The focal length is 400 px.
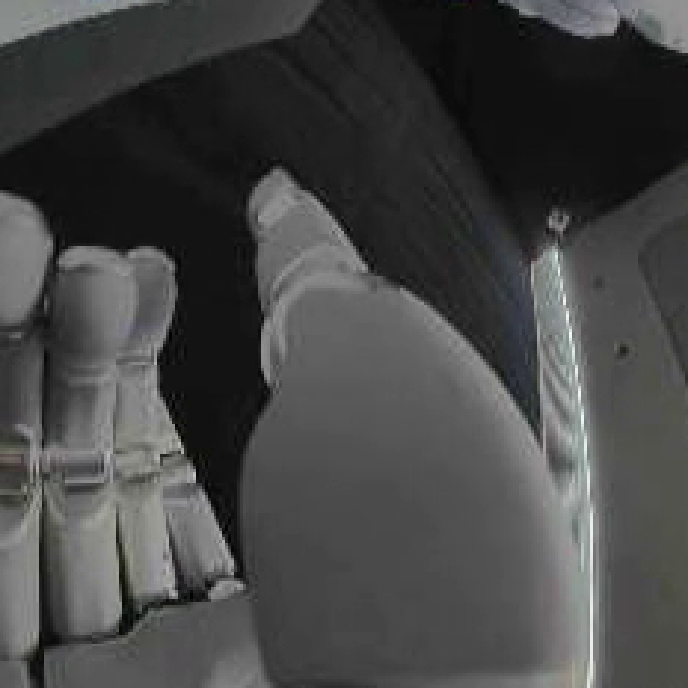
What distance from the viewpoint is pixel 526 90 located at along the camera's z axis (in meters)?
2.37

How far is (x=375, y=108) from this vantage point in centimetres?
162.4

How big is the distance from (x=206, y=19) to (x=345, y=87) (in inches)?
47.99

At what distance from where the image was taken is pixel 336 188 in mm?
1211

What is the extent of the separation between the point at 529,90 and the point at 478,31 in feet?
1.46

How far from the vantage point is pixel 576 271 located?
97.79 inches

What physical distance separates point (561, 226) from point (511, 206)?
39.6cm

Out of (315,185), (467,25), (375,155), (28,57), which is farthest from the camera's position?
(467,25)

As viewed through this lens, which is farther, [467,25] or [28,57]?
[467,25]

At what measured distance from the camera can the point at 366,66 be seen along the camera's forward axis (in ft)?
5.55

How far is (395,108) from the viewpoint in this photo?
1803mm

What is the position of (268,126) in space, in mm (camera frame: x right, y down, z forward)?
(-194, -491, 1045)

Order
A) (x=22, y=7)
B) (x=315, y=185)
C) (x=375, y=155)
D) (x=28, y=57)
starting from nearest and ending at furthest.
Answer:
(x=22, y=7), (x=28, y=57), (x=315, y=185), (x=375, y=155)

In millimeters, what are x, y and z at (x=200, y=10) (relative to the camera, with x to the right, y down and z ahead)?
(-136, -287, 349)

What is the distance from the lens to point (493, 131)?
2603 mm

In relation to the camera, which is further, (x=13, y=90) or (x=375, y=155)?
(x=375, y=155)

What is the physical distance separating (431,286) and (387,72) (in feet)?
3.22

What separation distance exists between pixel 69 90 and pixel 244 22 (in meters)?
0.30

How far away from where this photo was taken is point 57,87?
0.24 metres

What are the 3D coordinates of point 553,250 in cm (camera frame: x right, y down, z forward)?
(157.9, -55.3, 282.6)

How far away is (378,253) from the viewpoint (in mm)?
1281

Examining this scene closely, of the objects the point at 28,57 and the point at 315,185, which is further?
the point at 315,185

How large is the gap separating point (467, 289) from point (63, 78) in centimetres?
172.5
